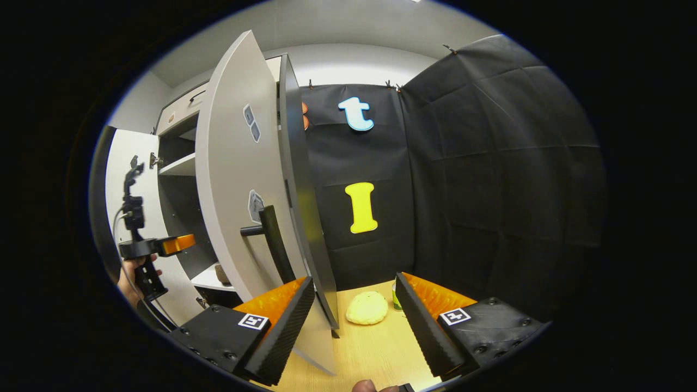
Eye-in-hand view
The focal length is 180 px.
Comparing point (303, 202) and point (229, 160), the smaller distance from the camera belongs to point (229, 160).
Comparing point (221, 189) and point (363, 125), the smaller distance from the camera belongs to point (221, 189).
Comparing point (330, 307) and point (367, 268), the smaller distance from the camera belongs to point (330, 307).
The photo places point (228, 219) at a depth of 0.124 metres.
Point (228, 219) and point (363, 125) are 1.018 metres apart.
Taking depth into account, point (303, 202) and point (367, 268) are 0.823 metres apart.
